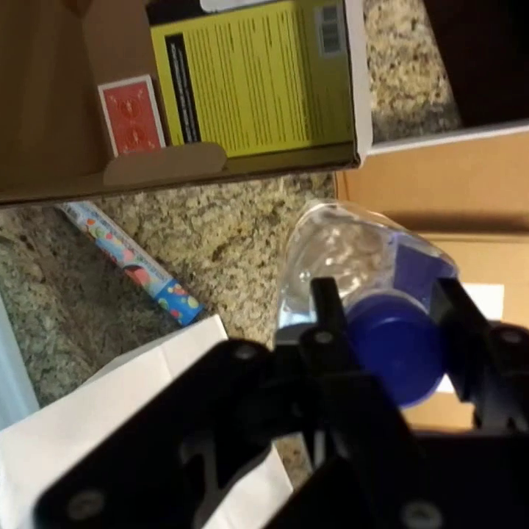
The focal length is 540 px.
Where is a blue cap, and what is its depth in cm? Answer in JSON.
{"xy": [394, 339], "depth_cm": 14.8}
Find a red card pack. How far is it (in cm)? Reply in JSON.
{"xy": [127, 96], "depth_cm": 59.2}
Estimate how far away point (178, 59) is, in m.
0.55
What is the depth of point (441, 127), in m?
0.56
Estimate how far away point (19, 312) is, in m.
0.59
